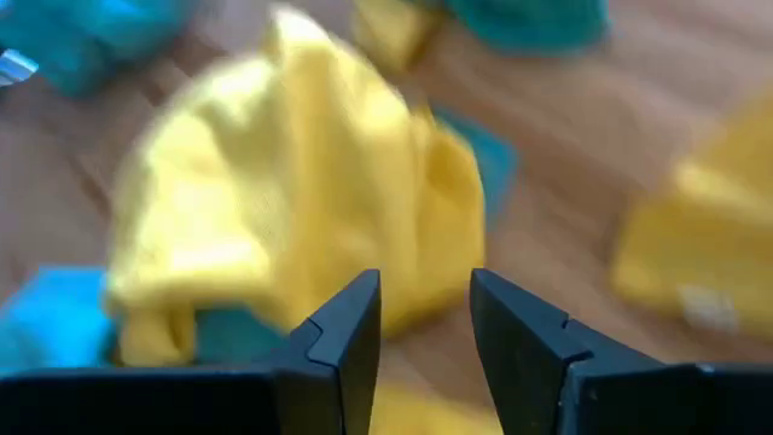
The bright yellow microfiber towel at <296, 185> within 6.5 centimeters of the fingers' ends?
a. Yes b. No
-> b. No
